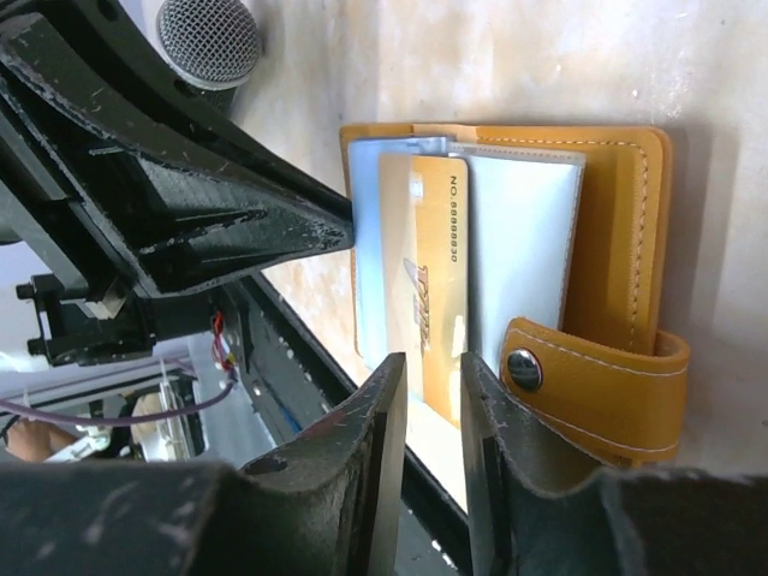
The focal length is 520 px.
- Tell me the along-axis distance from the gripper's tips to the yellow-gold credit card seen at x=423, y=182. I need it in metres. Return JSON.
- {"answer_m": 0.048}
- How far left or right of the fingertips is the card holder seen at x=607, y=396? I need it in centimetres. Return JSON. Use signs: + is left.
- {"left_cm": -3.6}
